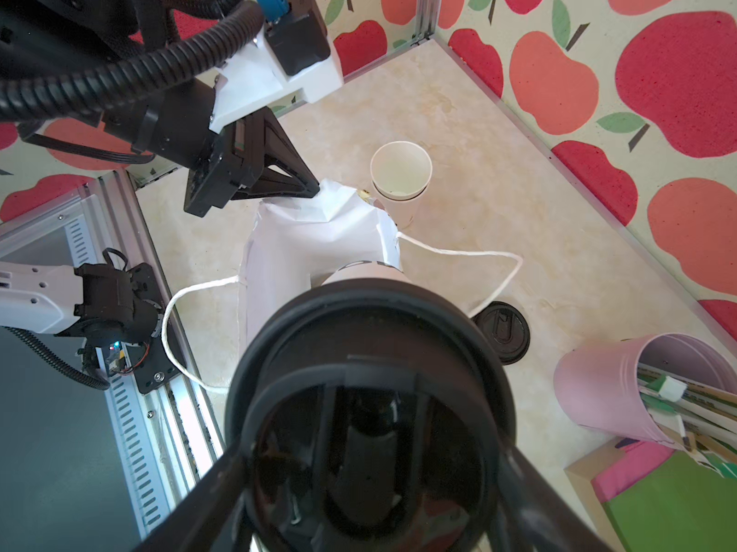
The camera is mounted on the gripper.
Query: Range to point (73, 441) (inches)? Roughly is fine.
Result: 18
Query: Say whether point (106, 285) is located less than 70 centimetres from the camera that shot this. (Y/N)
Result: Y
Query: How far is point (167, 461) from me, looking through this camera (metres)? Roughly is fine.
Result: 0.45
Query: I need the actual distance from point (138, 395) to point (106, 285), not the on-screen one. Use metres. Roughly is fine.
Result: 0.18
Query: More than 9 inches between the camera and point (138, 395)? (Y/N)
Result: Y
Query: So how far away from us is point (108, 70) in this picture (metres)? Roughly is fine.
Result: 0.10
